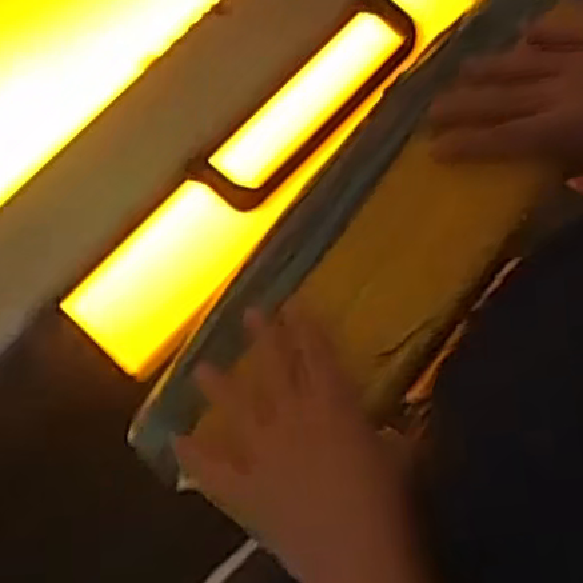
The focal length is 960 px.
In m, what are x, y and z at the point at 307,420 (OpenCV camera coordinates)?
(0.009, 0.075, 0.570)

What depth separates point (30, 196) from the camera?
0.620 metres

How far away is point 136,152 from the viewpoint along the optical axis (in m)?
0.648

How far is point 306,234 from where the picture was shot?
0.614 metres

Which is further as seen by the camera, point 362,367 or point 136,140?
point 136,140

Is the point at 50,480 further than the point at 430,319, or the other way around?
the point at 50,480

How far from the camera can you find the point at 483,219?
0.585 meters

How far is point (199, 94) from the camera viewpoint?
26.00 inches

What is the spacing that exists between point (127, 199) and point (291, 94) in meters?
0.139

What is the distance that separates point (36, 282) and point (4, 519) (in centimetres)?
36.5

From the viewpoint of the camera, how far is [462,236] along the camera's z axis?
0.587 meters

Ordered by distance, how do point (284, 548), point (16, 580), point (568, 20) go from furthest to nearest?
point (16, 580), point (568, 20), point (284, 548)

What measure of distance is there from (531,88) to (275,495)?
11.22 inches

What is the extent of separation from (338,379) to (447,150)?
159 mm

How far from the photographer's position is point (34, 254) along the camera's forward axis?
0.626m

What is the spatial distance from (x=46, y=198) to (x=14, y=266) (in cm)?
5.0

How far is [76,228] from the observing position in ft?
2.089

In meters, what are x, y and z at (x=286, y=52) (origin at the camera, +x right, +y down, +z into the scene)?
(-0.004, -0.172, 0.681)

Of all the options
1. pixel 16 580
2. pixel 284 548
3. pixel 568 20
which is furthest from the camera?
pixel 16 580

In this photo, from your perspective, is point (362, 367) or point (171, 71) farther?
point (171, 71)

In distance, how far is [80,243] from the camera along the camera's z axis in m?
0.641

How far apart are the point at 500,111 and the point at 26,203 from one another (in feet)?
1.012

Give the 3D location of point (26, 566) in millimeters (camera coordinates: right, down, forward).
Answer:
(-248, 256, 898)
